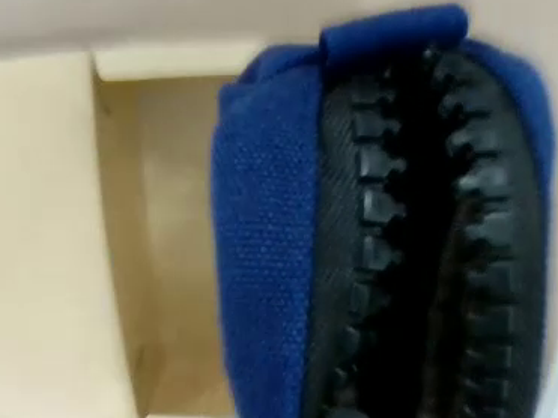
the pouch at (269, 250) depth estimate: 9.1 centimetres
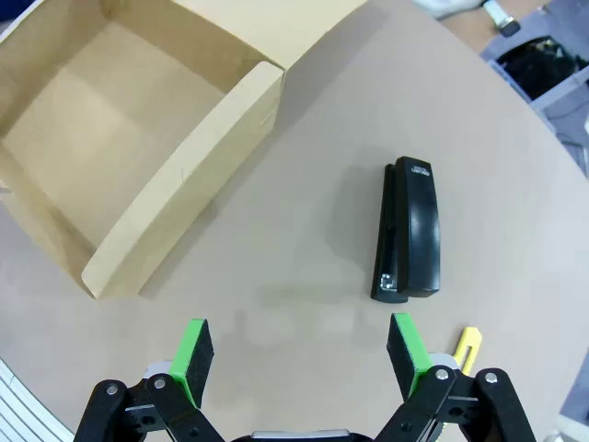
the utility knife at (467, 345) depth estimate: 26.4 centimetres
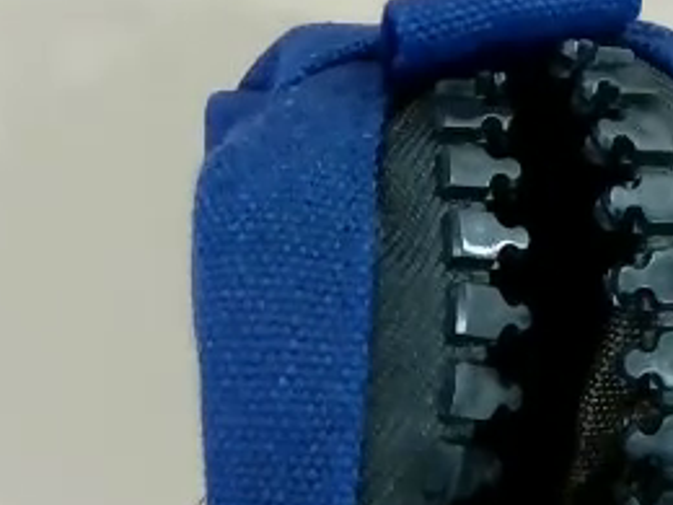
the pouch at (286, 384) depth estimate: 8.9 centimetres
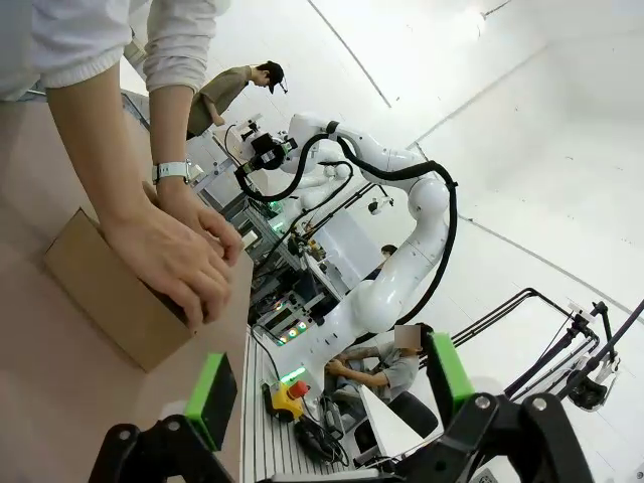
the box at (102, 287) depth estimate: 32.8 centimetres
